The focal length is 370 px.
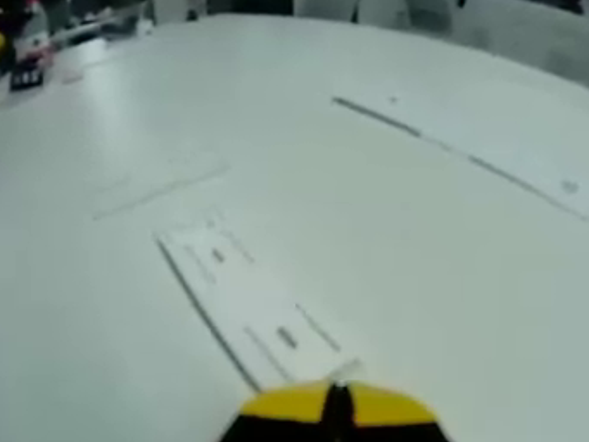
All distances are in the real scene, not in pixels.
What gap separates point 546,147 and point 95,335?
0.367 meters

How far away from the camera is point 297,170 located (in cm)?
24.9

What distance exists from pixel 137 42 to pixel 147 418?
40.29 inches

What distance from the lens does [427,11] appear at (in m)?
1.733

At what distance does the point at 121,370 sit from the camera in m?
0.132

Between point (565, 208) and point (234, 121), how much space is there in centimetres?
28.6

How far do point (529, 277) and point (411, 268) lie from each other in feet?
0.211

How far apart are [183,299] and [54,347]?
73 millimetres

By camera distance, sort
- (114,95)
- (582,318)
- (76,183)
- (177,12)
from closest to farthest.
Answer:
(582,318), (76,183), (114,95), (177,12)

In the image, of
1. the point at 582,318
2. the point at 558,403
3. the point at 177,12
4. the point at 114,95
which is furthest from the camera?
the point at 177,12

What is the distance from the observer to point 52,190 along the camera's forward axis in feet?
0.821

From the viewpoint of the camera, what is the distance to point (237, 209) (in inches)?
8.51

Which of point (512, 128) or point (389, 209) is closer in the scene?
point (389, 209)

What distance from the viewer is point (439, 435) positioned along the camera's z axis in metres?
0.073

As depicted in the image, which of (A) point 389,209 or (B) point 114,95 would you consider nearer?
(A) point 389,209

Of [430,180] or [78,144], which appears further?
[78,144]

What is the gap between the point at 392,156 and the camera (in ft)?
0.851

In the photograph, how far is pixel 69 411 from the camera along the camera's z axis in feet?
0.372

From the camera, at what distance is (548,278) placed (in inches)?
6.04

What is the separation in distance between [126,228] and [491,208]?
0.746ft

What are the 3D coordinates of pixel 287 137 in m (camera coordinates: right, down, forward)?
(-0.006, -0.069, 0.292)

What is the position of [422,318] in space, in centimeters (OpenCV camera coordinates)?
(5.5, 4.3, 14.6)

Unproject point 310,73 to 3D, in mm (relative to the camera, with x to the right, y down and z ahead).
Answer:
(18, -194, 448)
